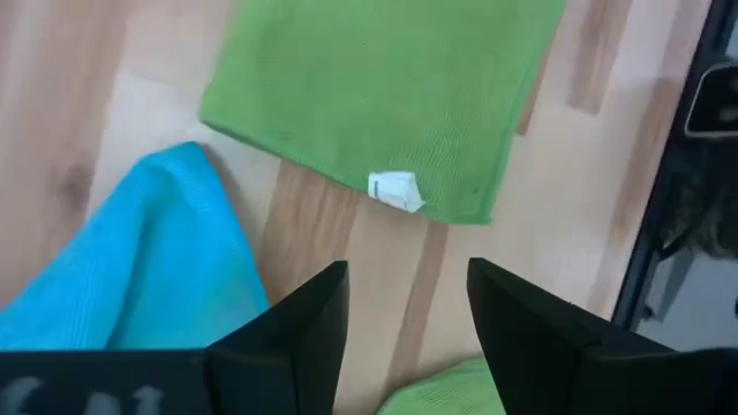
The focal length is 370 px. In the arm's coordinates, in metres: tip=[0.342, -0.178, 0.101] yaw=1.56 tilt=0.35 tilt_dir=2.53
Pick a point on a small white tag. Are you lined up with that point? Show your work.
Small white tag: at (393, 189)
Going straight down, the gripper lands at: (355, 233)
Error right in the image ≈ 0.015 m
Error up in the image ≈ 0.024 m
Image right, in the arm's axes = (cos(yaw), sin(yaw)) = (cos(1.56), sin(1.56)) = (0.011, 1.000)
Image up, in the arm's axes = (-sin(yaw), cos(yaw)) = (-1.000, 0.011)
Move = error right × image right + error up × image up = 0.015 × (0.011, 1.000) + 0.024 × (-1.000, 0.011) = (-0.024, 0.015) m
New position = tip + move = (0.342, -0.178) + (-0.024, 0.015) = (0.318, -0.163) m
Distance to move = √((-0.024)² + 0.015²) = 0.028 m
Lined up (within 0.02 m)? 0.028 ≥ 0.02, so no
